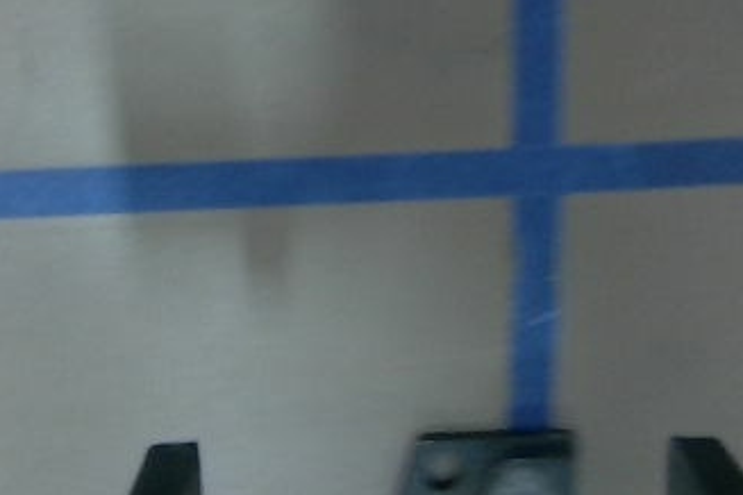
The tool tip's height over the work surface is 5 centimetres.
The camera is 19 centimetres above the work surface.
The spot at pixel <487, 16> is 0 centimetres above the work surface.
